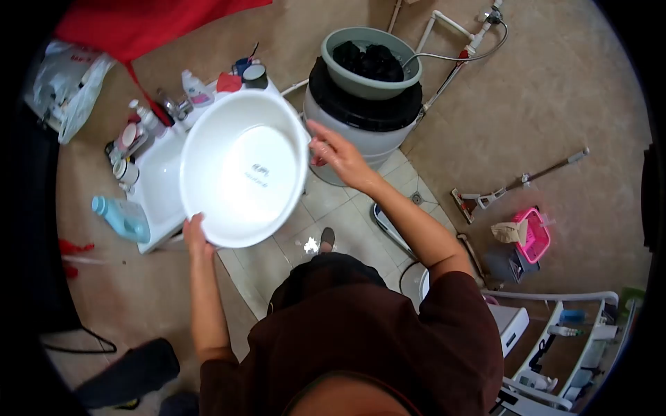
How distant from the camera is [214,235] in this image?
1.372 feet

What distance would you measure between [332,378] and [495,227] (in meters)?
1.105

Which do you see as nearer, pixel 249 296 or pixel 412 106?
pixel 412 106

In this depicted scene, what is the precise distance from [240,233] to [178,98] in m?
0.623

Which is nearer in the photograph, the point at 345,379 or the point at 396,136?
the point at 345,379

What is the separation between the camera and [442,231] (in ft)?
1.153

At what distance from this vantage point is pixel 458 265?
0.324 metres

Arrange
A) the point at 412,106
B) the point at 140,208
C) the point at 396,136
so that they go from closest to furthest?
the point at 140,208 → the point at 412,106 → the point at 396,136

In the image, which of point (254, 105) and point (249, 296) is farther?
point (249, 296)

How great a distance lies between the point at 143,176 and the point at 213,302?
2.330ft

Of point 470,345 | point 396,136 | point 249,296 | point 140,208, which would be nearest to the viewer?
point 470,345

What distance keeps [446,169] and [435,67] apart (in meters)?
0.670

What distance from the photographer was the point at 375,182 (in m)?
0.359

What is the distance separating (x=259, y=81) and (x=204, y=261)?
71.2 cm

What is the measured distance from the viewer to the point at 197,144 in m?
0.451

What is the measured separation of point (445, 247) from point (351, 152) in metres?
0.238

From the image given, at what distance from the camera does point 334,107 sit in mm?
761

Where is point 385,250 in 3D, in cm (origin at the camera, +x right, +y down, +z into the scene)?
(35.3, 36.6, 139.7)

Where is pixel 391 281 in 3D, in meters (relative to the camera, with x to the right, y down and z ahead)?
(0.409, 0.595, 1.381)

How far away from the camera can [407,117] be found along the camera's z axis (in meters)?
0.794

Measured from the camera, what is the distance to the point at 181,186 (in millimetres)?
443

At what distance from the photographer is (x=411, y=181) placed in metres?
1.592

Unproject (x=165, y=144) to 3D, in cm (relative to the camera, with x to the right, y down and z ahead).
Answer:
(-73.7, -22.8, 69.7)
